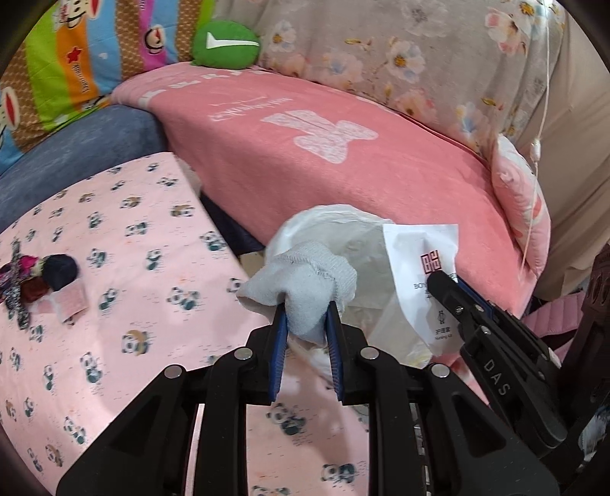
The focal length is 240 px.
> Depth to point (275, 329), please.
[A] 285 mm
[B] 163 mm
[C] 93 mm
[C]
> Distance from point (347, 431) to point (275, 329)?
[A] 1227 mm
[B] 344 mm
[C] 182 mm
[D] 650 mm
[C]
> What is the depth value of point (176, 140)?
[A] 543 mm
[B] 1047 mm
[A]
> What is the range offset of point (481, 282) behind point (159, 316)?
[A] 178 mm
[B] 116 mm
[B]
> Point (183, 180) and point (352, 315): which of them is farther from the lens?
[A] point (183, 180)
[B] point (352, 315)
[B]
